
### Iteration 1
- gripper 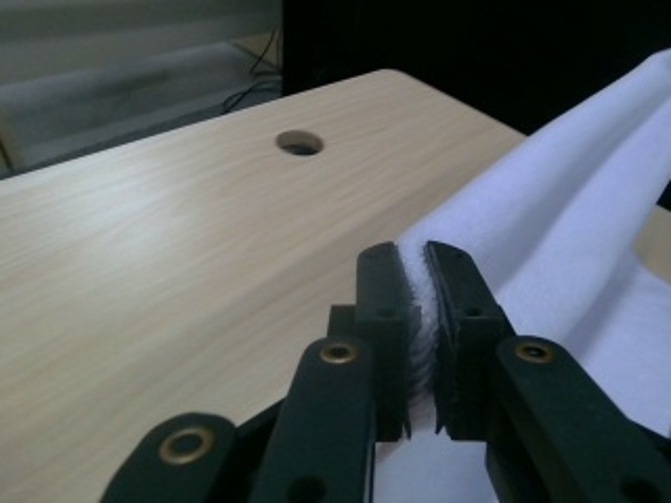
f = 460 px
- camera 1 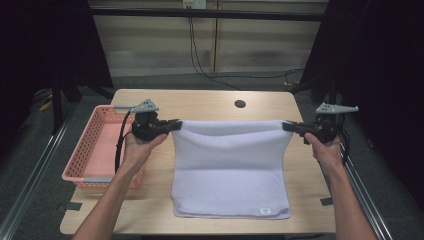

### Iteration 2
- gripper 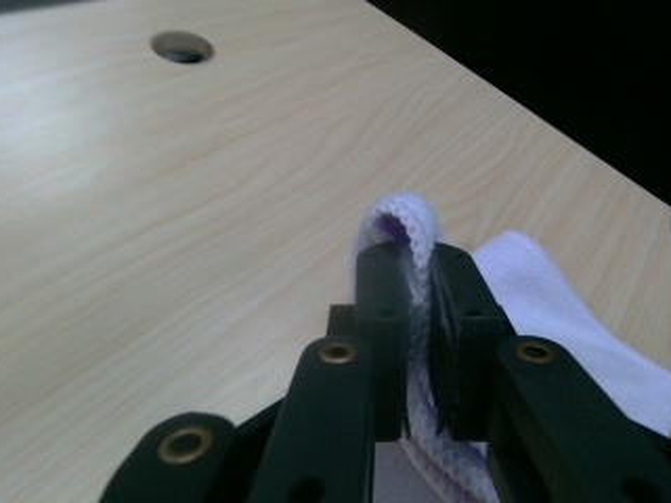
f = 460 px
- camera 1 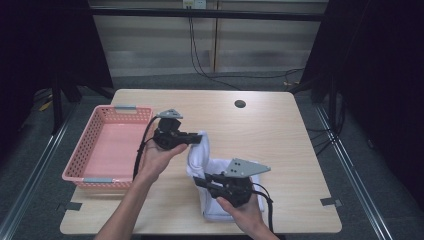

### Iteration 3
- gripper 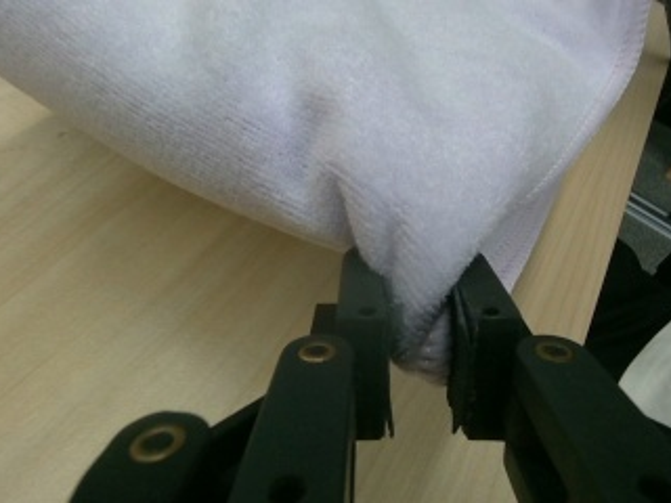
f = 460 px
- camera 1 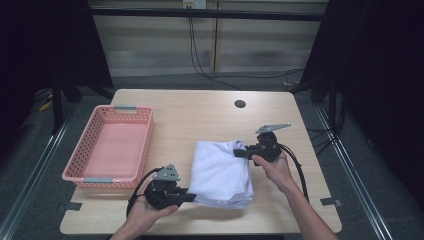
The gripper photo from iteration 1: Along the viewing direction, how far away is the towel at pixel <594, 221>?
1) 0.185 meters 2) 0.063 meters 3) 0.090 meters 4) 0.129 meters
1)
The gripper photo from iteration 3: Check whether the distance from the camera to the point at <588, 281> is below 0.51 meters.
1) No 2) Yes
2)
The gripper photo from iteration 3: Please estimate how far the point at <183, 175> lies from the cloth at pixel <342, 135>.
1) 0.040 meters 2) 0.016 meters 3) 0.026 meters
1)
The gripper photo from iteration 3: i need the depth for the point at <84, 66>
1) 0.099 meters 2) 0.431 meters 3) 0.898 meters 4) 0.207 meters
1)
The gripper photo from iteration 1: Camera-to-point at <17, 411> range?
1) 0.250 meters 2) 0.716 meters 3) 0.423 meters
1)
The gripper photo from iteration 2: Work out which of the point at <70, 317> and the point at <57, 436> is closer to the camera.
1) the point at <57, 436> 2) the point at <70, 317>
1)
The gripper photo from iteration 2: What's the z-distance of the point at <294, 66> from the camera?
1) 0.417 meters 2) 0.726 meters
1)
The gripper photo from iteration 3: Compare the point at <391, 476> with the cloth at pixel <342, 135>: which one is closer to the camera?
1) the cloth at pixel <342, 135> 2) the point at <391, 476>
1)
